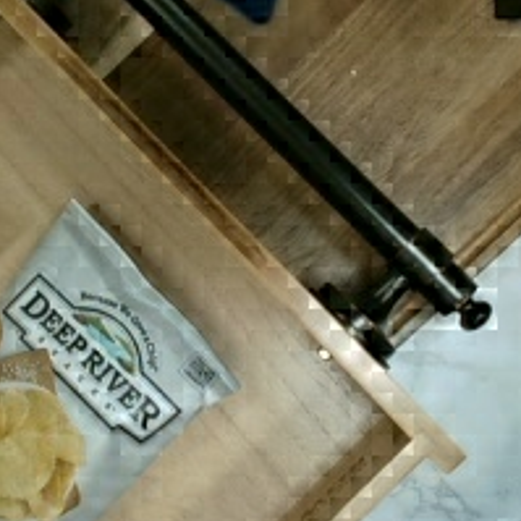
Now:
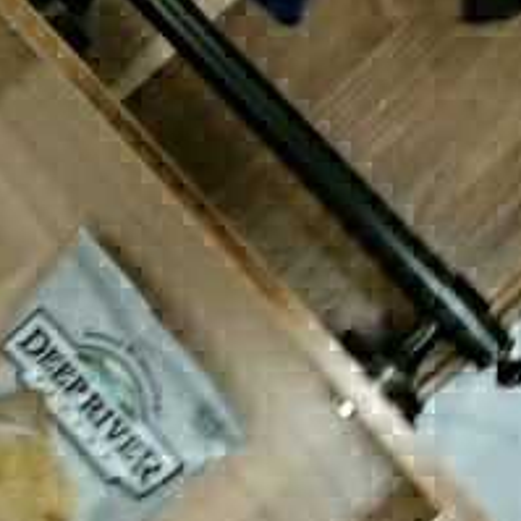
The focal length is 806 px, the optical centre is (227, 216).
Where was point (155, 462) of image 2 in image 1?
[154, 409]
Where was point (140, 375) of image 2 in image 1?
[135, 333]
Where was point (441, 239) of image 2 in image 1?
[411, 196]
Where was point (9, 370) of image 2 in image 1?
[13, 332]
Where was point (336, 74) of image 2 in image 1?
[309, 43]
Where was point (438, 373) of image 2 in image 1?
[408, 322]
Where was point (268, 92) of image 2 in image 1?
[247, 71]
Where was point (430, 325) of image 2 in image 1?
[398, 277]
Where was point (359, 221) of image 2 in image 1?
[333, 183]
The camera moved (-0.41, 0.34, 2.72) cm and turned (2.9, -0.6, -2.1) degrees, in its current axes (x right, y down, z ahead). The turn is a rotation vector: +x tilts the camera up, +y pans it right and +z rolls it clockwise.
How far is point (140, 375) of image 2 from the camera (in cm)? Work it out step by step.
Same point in image 1: (135, 333)
Lens distortion: small
With the camera's turn undone = (135, 333) rotated by (-2.9, 0.6, 2.1) degrees = (138, 371)
Parallax in y = 371 - 375 = -4 px, too small to triangulate
Depth by eye ≈ 37.8 cm
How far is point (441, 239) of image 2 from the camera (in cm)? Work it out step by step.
Same point in image 1: (411, 196)
Lens distortion: small
With the camera's turn undone = (411, 196) rotated by (-2.9, 0.6, 2.1) degrees = (420, 244)
Parallax in x = 420 - 441 = -21 px
Pixels from centre = 420 - 227 = 193 px
Depth = (focal length × move right - pixels from centre × move ahead) / parallax = (806 × (-0.41) - 193 × 2.72) / (-21) = (-330.46 - 524.96) / (-21) = -855.42 / (-21) = 40.7 cm
